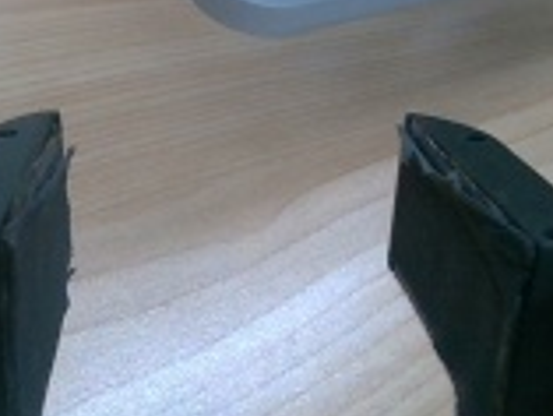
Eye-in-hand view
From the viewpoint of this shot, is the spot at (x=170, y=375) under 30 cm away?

Yes

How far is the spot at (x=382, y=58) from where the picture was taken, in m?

Around 0.259 m

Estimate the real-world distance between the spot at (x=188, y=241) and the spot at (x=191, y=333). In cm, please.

Around 2.5 cm

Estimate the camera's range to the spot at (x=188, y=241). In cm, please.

Around 18.9 cm

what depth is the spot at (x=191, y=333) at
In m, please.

Around 0.174 m

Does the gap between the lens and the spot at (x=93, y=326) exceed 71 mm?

Yes

